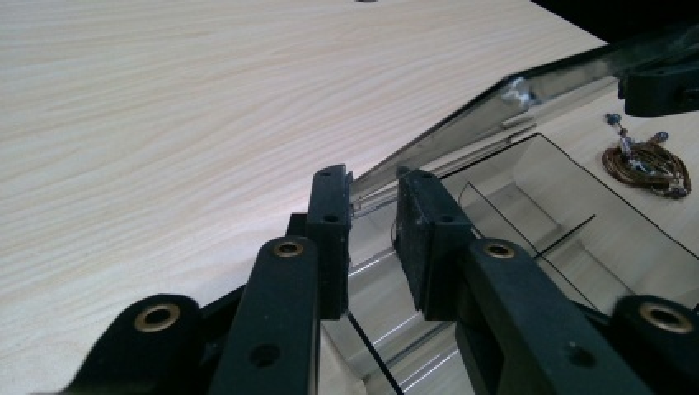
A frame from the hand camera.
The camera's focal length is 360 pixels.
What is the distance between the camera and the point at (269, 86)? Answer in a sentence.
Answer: Looking through the camera, the point at (269, 86) is about 300 millimeters away.
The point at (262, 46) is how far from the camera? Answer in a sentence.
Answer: The range from the camera to the point at (262, 46) is 335 millimeters.
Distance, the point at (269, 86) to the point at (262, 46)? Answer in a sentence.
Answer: The point at (262, 46) lies at a distance from the point at (269, 86) of about 61 millimeters.
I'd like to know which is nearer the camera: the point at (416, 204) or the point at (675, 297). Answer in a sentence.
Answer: Depth-wise, of the point at (416, 204) and the point at (675, 297), the nearer is the point at (416, 204).
